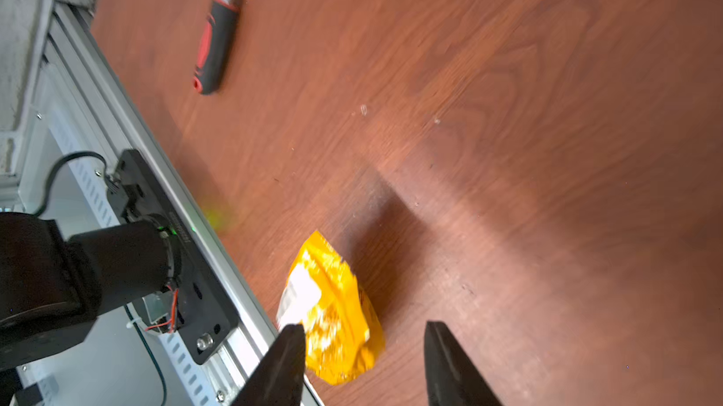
### In this image, is the yellow bag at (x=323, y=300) less than 2 cm from the tips of the fingers?
No.

